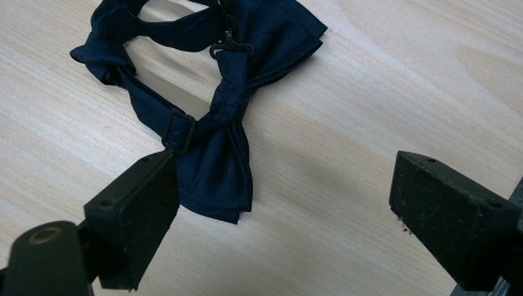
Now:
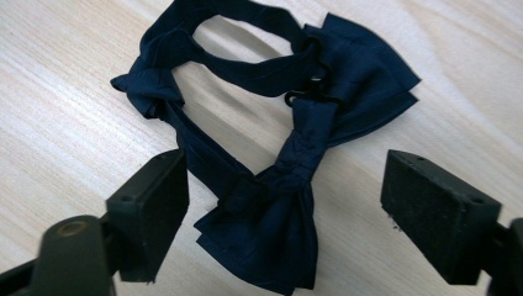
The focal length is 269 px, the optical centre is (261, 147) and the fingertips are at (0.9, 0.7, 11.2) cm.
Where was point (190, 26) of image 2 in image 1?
[134, 6]
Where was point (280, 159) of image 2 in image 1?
[212, 104]
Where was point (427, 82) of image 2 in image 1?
[336, 30]
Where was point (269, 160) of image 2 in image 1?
[207, 109]
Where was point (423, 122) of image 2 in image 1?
[337, 64]
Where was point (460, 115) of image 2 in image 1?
[367, 55]
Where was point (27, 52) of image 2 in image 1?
[8, 43]
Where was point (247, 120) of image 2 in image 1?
[189, 79]
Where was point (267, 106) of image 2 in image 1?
[205, 66]
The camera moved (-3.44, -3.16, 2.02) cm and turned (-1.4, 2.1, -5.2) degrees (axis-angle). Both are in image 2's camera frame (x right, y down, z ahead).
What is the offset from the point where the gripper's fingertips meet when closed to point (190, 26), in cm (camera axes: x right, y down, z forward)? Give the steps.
In image 1: (134, 6)
Lens distortion: small
Without the rotation = (134, 6) rotated by (1.4, -2.1, 5.2) degrees = (134, -17)
Parallax in x = 134 - 190 = -56 px
Pixels from centre = 134 - 261 = -127 px
Depth = (focal length × move right - pixels from centre × move ahead) / parallax = (269 × (-3.44) - (-127) × 2.02) / (-56) = (-925.36 - (-256.54)) / (-56) = -668.82 / (-56) = 11.9 cm
Right of the camera = (x - centre x) × depth / focal length = (190 - 261) × 11.9 / 269 = -3.1 cm
Down from the camera = (y - centre y) × depth / focal length = (26 - 147) × 11.9 / 269 = -5.4 cm
From the fingertips = (right, down, depth) - fingertips = (-3.1, -5.4, 11.9) - (0.9, 0.7, 11.2) = (-4.0, -6.1, 0.7) cm
Would closing now pinch that exact spot? no
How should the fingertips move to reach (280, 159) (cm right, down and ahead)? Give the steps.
In image 1: (212, 104)
Lens distortion: small
Without the rotation = (212, 104) rotated by (1.4, -2.1, 5.2) degrees = (206, 92)
Parallax in x = 206 - 280 = -74 px
Pixels from centre = 206 - 261 = -55 px
Depth = (focal length × move right - pixels from centre × move ahead) / parallax = (269 × (-3.44) - (-55) × 2.02) / (-74) = (-925.36 - (-111.1)) / (-74) = -814.26 / (-74) = 11.0 cm
Right of the camera = (x - centre x) × depth / focal length = (280 - 261) × 11.0 / 269 = 0.8 cm
Down from the camera = (y - centre y) × depth / focal length = (159 - 147) × 11.0 / 269 = 0.5 cm
From the fingertips = (right, down, depth) - fingertips = (0.8, 0.5, 11.0) - (0.9, 0.7, 11.2) = (-0.1, -0.2, -0.2) cm
Would closing now pinch that exact spot? yes
